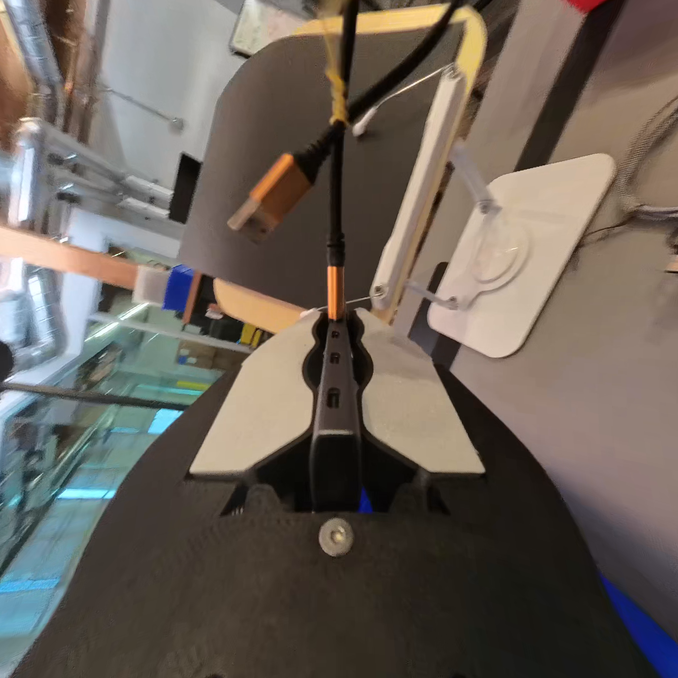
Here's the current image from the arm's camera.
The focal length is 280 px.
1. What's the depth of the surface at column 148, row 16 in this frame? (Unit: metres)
3.142 m
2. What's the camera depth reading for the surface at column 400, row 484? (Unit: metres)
0.066 m
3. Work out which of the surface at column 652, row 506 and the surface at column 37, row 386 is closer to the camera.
The surface at column 652, row 506
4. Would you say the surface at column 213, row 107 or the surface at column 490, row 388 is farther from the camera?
The surface at column 213, row 107
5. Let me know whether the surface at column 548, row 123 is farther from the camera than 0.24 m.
Yes
